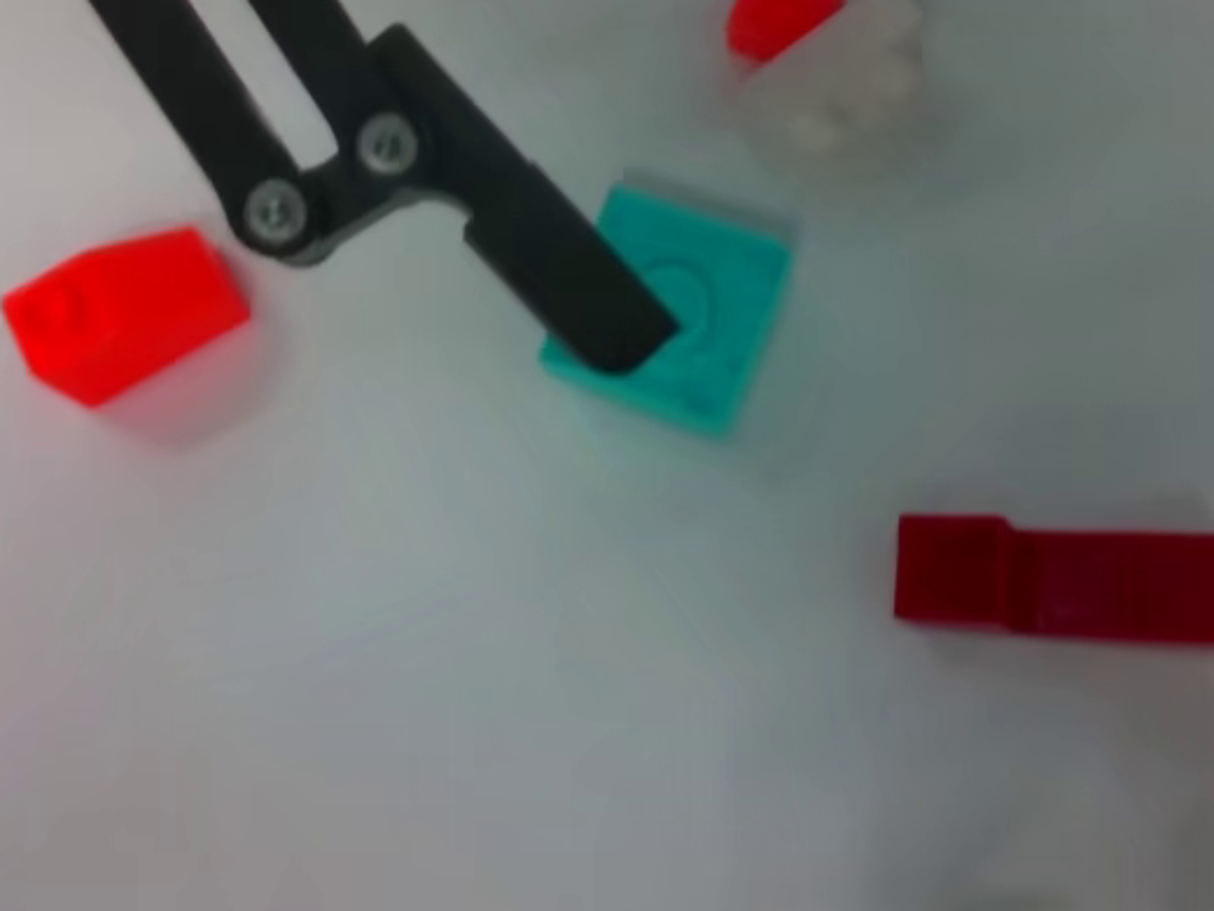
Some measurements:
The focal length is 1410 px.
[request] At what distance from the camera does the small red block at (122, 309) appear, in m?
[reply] 0.227 meters
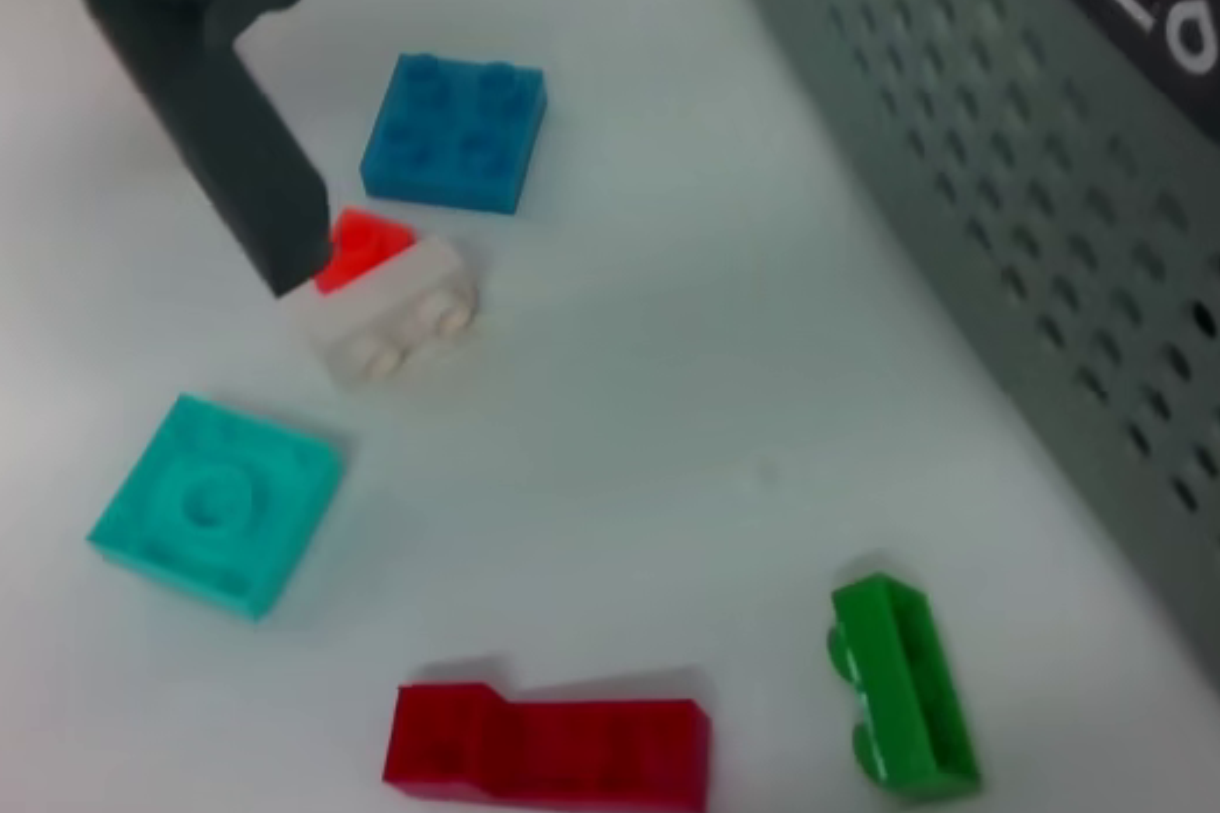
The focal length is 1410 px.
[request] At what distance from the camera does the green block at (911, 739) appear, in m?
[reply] 0.211 meters
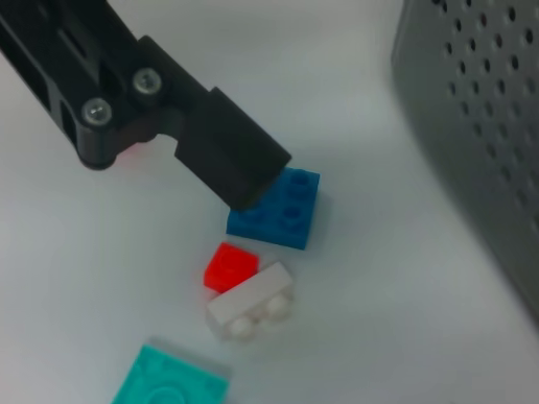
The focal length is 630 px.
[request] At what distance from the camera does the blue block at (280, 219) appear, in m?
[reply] 0.240 meters
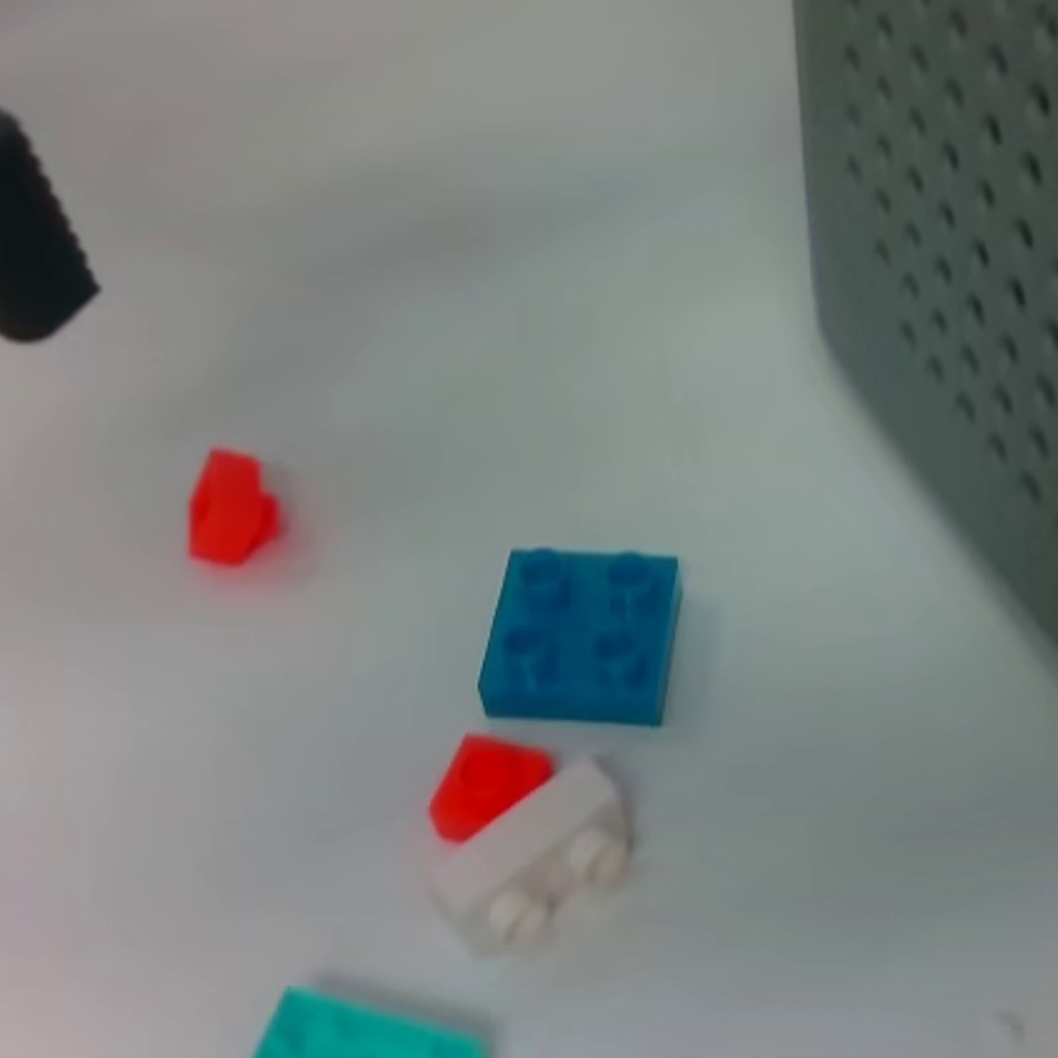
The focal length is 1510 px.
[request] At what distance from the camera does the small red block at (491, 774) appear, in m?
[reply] 0.244 meters
